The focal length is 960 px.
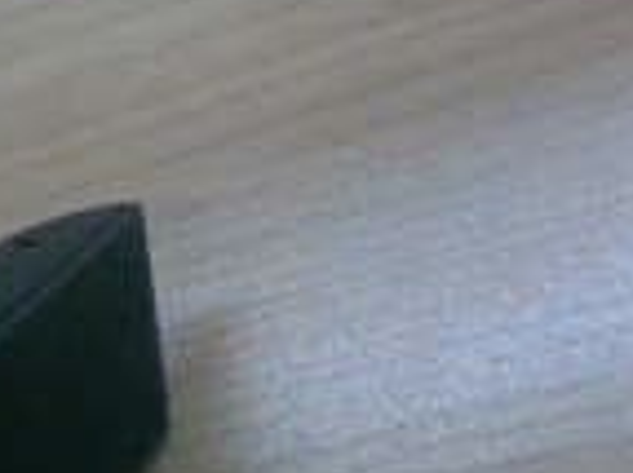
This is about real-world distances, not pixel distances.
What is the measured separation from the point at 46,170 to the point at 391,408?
0.215ft

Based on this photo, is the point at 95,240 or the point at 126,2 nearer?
the point at 95,240

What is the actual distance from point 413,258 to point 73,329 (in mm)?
60

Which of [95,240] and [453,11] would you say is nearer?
[95,240]

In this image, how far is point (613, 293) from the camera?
131mm

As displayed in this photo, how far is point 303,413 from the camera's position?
0.442ft

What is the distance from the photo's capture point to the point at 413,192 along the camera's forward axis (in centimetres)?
14.4

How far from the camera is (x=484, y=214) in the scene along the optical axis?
14.0cm

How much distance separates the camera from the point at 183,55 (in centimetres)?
16.0

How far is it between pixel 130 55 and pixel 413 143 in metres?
0.049

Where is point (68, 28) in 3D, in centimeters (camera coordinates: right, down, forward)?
(-3.9, -3.4, 16.7)

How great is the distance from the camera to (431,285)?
138 mm

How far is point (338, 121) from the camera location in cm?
15.1

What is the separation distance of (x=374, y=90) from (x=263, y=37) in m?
0.021

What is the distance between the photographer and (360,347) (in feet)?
0.448

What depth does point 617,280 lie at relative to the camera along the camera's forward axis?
13.1 cm

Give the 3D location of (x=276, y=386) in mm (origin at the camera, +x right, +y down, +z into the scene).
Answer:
(-5, 20, 137)

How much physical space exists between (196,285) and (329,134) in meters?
0.030

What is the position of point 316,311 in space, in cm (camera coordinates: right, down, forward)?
(0.1, 1.1, 14.0)

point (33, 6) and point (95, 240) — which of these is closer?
point (95, 240)

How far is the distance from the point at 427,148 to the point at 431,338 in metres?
0.030
